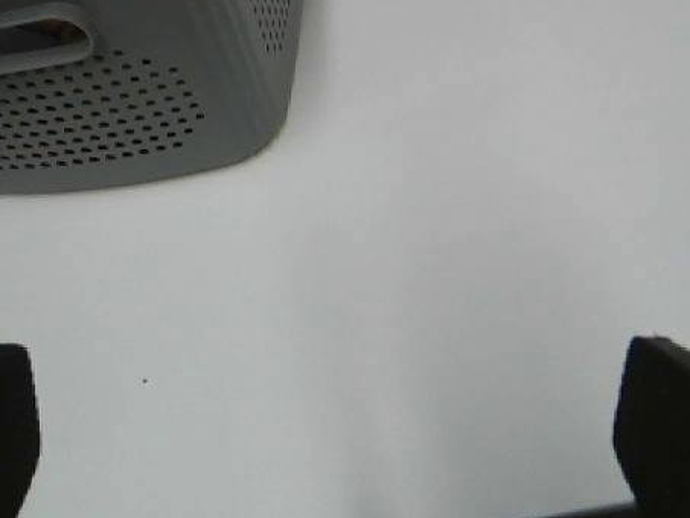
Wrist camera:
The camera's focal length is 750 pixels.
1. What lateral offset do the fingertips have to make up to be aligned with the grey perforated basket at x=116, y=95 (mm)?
Best guess: 105 millimeters to the left.
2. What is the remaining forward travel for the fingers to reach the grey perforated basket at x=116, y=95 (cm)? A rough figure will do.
Something like 29 centimeters.
